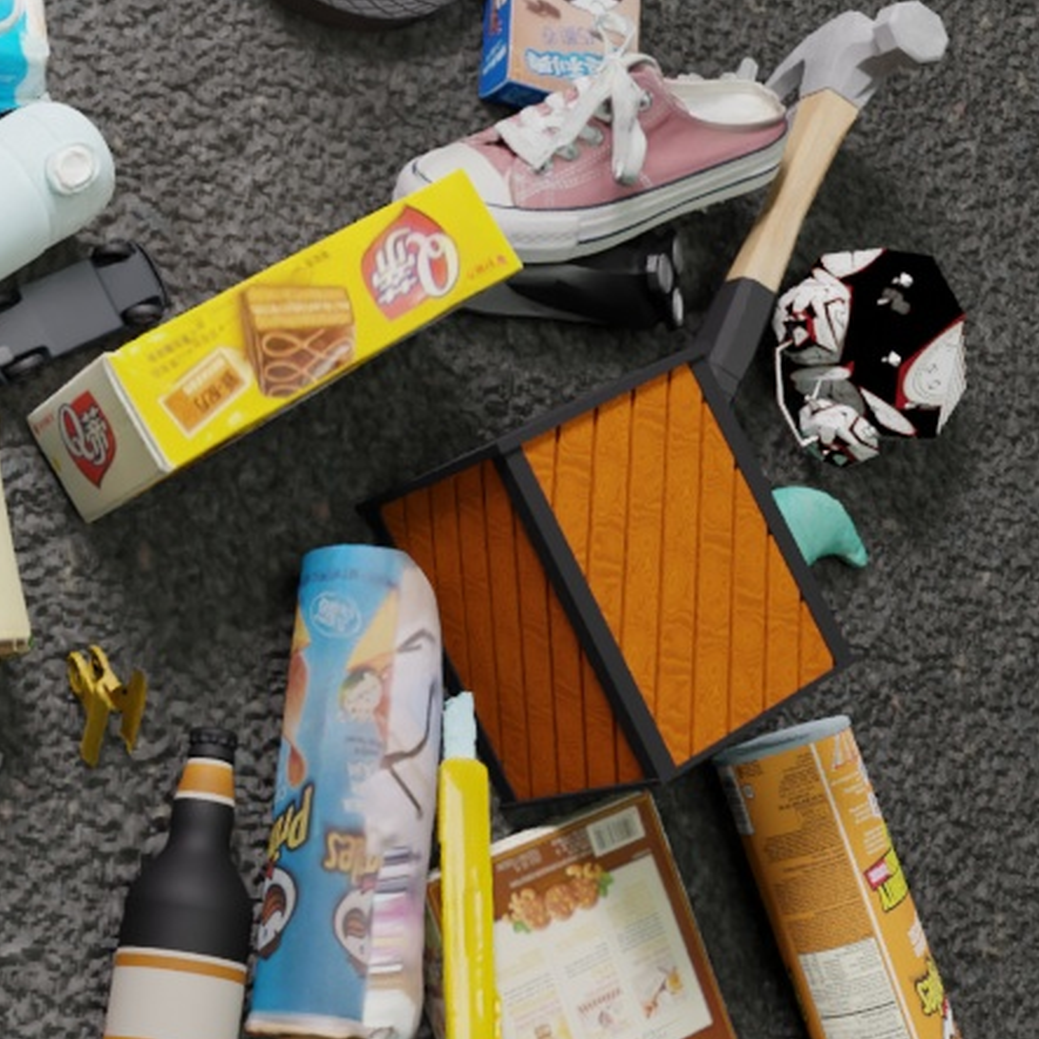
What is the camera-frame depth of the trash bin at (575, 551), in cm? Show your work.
Edges: (530, 420), (700, 759)
Physical size parallel to the image plane ≈ 19.0 cm
Size in pixels = √((700 − 530)² + (759 − 420)²) = 379 px
Focal length ≈ 2150 px
Distance from the camera = focal length × physical size ÷ size in pixels = 2150 × 19.0 ÷ 379 = 107.8 cm
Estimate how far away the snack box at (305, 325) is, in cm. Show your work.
Edges: (50, 468), (489, 209)
Physical size parallel to the image plane ≈ 24.8 cm
Size in pixels = √((489 − 50)² + (468 − 209)²) = 510 px
Distance from the camera = focal length × physical size ÷ size in pixels = 2150 × 24.8 ÷ 510 = 104.5 cm
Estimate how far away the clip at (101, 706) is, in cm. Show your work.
Edges: (78, 650), (97, 767)
Physical size parallel to the image plane ≈ 5.5 cm
Size in pixels = √((97 − 78)² + (767 − 650)²) = 119 px
Distance from the camera = focal length × physical size ÷ size in pixels = 2150 × 5.5 ÷ 119 = 99.4 cm
